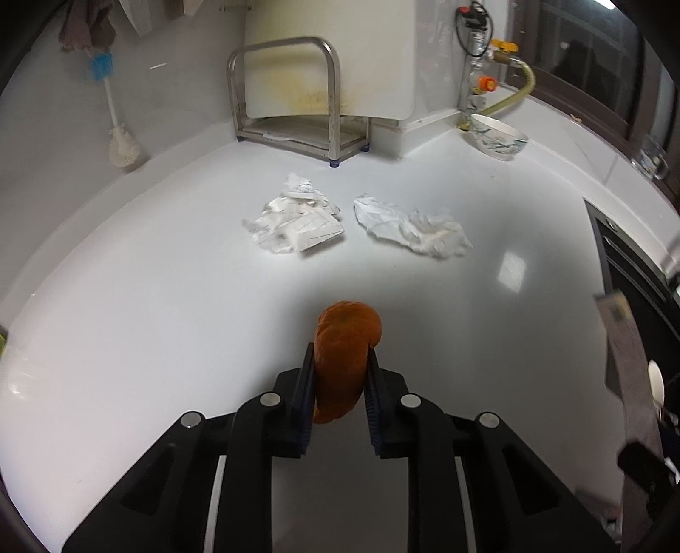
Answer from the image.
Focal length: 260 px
Q: Find the white counter and give the pixel. Answer "NOT_FOUND" if you can't see it.
A: (148, 297)
Q: How far does the patterned bowl located at (500, 136) lie from the point of view of this shot? [cm] Digits only. Answer "NOT_FOUND" if you can't see it.
A: 32.1
Q: Depth ordering question: the spot at (287, 208) in front of the metal rack located at (293, 98) relative to the camera? Reply YES or NO. Answer "NOT_FOUND" if you can't see it.
A: YES.
